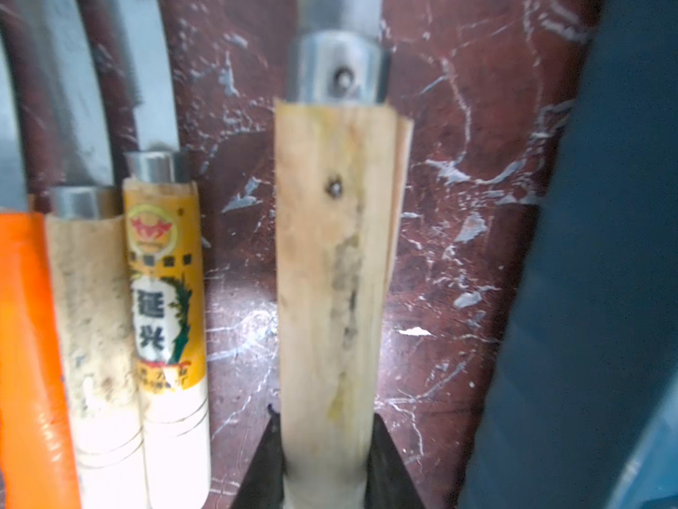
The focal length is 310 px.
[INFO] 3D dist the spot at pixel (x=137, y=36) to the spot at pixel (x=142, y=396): 0.105 m
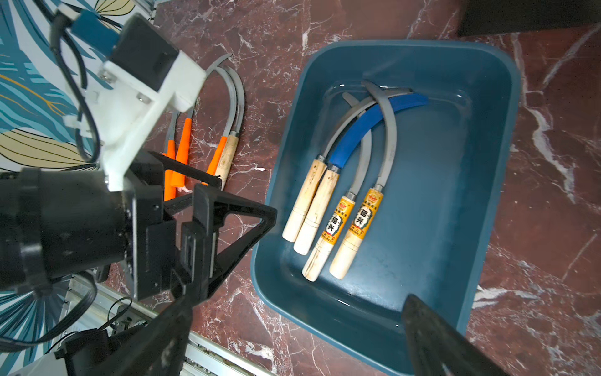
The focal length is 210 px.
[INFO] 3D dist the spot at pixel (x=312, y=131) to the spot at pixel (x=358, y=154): 0.084 m
